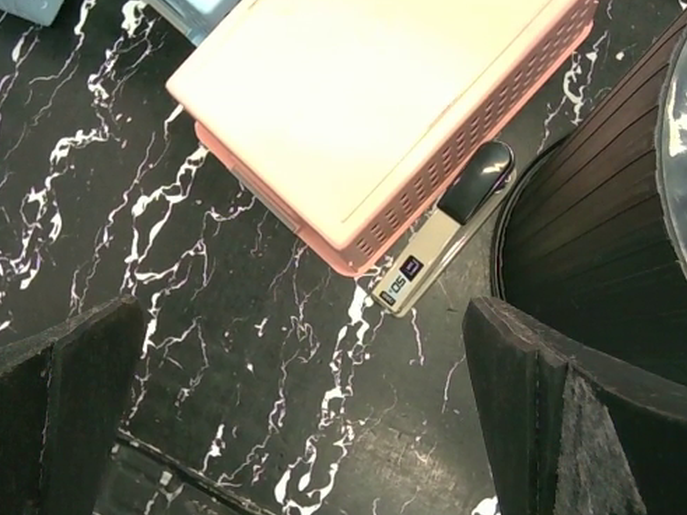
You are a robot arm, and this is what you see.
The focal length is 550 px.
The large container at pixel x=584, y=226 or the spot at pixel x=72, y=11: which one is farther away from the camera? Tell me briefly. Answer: The spot at pixel x=72, y=11 is more distant.
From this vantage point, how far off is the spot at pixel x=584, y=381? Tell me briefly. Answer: It's 8.7 centimeters away.
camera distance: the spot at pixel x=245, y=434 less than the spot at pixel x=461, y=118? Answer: No.
